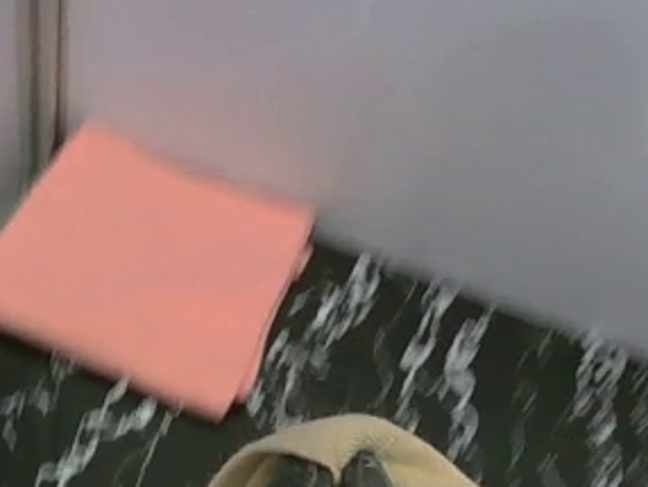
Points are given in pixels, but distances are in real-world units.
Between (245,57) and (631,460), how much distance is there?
46.7cm

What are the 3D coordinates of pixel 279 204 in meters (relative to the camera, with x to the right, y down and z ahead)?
(-0.039, -0.032, 0.797)

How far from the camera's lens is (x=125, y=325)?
0.68 metres

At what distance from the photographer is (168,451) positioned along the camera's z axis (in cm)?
64.5

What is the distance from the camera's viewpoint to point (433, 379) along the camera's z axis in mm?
751

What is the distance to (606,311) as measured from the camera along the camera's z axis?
2.645 ft

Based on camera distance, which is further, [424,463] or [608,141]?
[608,141]

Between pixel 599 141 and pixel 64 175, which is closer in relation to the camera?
pixel 599 141

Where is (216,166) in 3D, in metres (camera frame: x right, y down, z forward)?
(-0.094, -0.066, 0.799)

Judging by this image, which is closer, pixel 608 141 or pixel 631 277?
pixel 608 141

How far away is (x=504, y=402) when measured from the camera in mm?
752

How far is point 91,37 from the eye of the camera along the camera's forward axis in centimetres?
73.3

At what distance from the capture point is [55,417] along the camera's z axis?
642 mm

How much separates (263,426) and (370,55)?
293 mm

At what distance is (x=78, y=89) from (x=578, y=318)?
491 millimetres

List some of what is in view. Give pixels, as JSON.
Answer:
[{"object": "cloth", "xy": [368, 433]}]

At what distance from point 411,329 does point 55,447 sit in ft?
1.05

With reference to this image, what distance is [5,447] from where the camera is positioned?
2.027 ft
